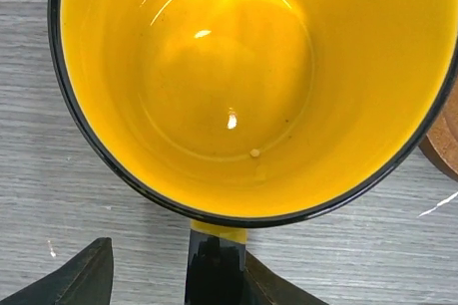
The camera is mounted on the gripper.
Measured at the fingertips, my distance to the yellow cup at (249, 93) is 7.1 cm.
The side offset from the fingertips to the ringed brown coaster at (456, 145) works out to 12.3 cm to the right.
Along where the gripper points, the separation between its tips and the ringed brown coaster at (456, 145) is 4.2 cm.
